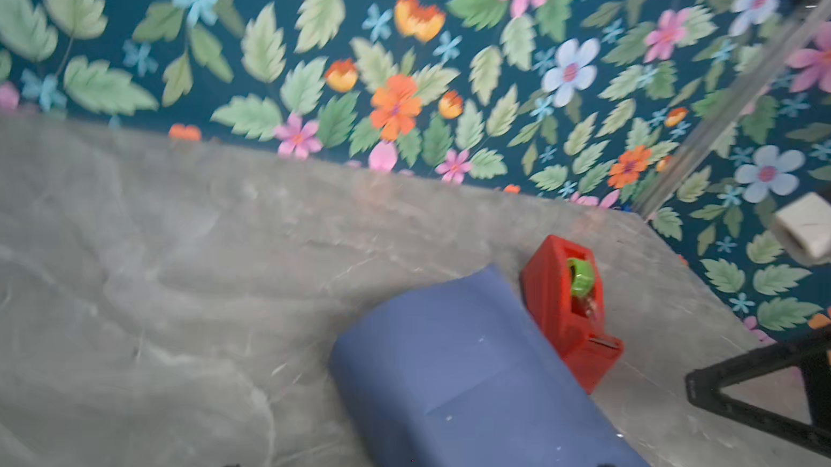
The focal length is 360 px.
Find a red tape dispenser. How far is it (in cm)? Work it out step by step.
Pixel: (560, 282)
Edge pixels: (546, 238), (595, 387)
Size in the image = sqrt((595 - 546)^2 + (387 - 238)^2) = 157 px
Real size: about 15.9 cm
Distance from the camera = focal length * real size / size in the image = 360 * 15.9 / 157 = 36.5 cm
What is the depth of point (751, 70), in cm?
62.2
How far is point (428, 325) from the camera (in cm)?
24.0
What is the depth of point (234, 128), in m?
0.457
